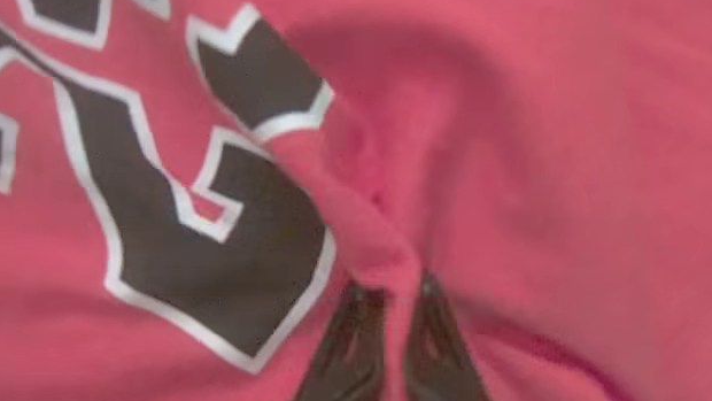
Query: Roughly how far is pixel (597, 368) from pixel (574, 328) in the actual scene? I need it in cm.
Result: 0.9 cm
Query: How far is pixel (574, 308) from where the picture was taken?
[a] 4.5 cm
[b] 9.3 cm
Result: [b]
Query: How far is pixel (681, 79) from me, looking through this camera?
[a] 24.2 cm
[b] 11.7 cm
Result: [b]
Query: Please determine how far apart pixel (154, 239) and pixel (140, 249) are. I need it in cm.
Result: 0.3 cm
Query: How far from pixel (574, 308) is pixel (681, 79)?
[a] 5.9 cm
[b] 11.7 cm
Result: [a]
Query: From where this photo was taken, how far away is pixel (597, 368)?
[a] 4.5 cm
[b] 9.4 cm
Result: [b]
